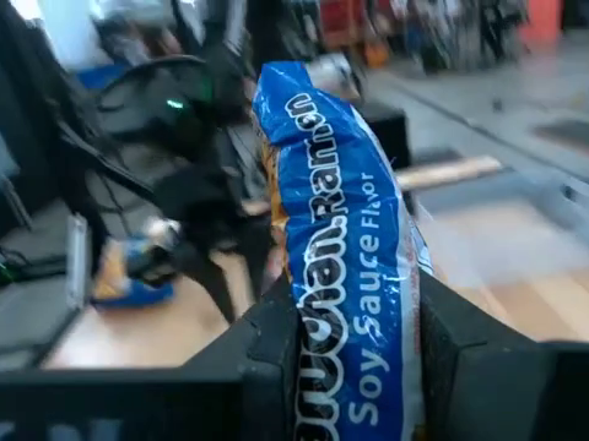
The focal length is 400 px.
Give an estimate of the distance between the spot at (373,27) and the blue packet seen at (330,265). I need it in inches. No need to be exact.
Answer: I'd say 210 in.
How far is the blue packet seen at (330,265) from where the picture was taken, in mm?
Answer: Roughly 82 mm.
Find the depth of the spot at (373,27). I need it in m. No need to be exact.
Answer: Its depth is about 4.78 m.
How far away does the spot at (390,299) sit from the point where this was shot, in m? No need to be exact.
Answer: Approximately 0.08 m.
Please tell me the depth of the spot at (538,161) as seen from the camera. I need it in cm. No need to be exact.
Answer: Around 249 cm.
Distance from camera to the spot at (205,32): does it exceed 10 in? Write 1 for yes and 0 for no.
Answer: 1
